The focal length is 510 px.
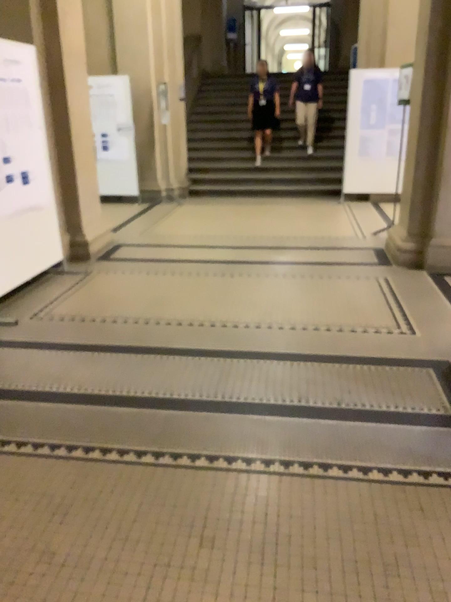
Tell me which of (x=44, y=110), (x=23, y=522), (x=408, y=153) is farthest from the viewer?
(x=408, y=153)

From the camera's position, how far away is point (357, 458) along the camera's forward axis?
2172 mm

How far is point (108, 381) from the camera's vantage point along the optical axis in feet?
9.37

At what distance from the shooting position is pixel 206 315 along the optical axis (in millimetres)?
3734

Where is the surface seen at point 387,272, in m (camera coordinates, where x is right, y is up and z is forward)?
(1.48, 0.20, 4.62)

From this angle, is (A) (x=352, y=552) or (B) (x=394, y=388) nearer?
(A) (x=352, y=552)

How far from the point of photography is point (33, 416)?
8.30ft

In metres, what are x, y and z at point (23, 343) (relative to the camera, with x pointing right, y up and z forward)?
(-1.32, -0.32, 3.34)

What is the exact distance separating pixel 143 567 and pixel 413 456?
120 cm

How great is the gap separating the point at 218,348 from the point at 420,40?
3.24 metres

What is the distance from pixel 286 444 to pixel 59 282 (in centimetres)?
290

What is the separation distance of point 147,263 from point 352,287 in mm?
1965

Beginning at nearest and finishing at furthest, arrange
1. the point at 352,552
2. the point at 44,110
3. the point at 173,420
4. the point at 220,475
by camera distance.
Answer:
the point at 352,552 < the point at 220,475 < the point at 173,420 < the point at 44,110

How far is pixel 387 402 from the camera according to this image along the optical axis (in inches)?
102

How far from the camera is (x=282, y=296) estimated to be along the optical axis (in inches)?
160

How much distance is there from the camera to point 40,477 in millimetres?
2098

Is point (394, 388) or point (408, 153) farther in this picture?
point (408, 153)

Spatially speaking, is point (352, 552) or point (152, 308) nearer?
point (352, 552)

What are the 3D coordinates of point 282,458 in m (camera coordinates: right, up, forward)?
(0.25, -0.70, 2.18)

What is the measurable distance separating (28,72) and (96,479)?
3.35m

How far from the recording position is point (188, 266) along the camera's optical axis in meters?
4.88

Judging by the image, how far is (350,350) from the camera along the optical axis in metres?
3.16

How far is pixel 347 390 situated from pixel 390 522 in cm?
93
